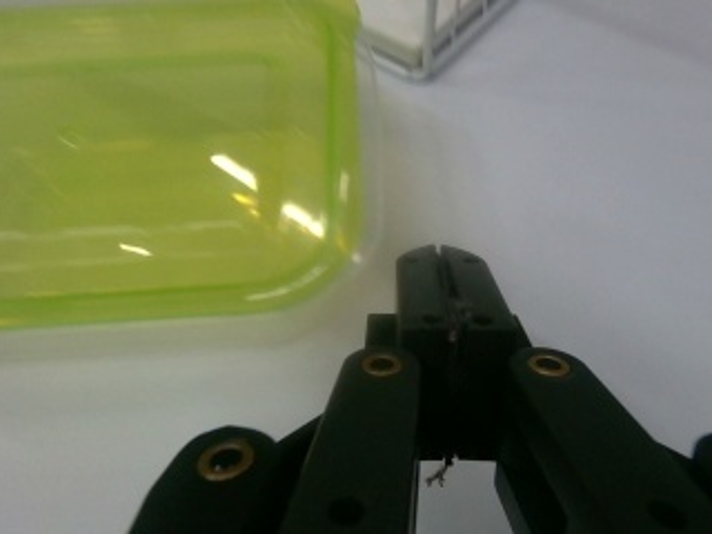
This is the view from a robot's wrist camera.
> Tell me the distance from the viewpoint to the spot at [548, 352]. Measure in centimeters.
Roughly 7.3 centimeters from the viewpoint.
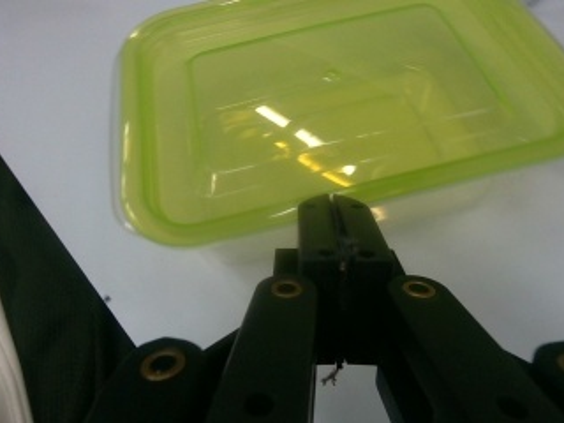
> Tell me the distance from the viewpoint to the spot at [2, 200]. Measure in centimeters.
Roughly 24.0 centimeters from the viewpoint.
